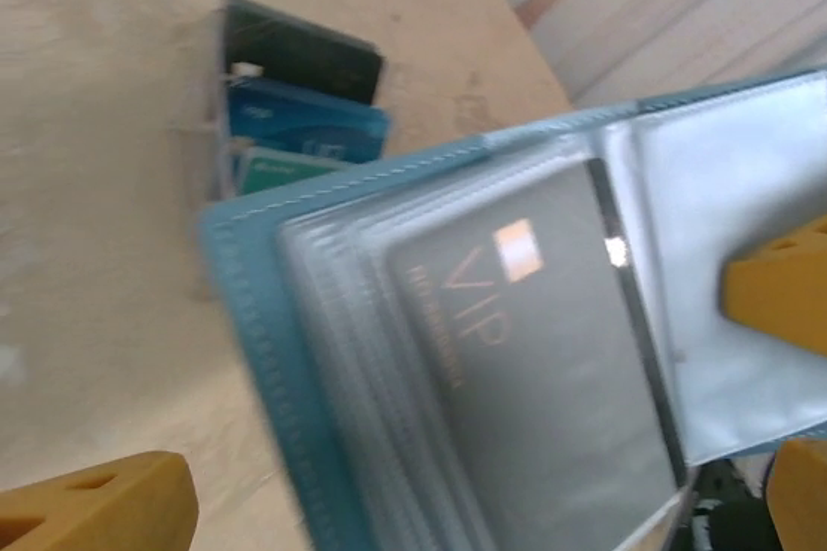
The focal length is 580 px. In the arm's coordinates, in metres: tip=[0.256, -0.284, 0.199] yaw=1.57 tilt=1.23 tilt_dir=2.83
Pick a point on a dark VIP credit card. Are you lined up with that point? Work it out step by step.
Dark VIP credit card: pixel (511, 291)
Going straight down, the gripper lands at: (381, 503)
Gap right in the picture ≈ 0.007 m
Gap up in the picture ≈ 0.037 m
Picture right, in the arm's axes = (cos(yaw), sin(yaw)) = (cos(1.57), sin(1.57)) = (0.001, 1.000)
Picture up, in the arm's axes = (-sin(yaw), cos(yaw)) = (-1.000, 0.001)
Move = gap right × picture right + gap up × picture up = 0.007 × (0.001, 1.000) + 0.037 × (-1.000, 0.001) = (-0.037, 0.007) m
New position = tip + move = (0.256, -0.284) + (-0.037, 0.007) = (0.219, -0.277) m
Distance to move = √((-0.037)² + 0.007²) = 0.038 m
Lined up (within 0.02 m)? 0.038 ≥ 0.02, so no
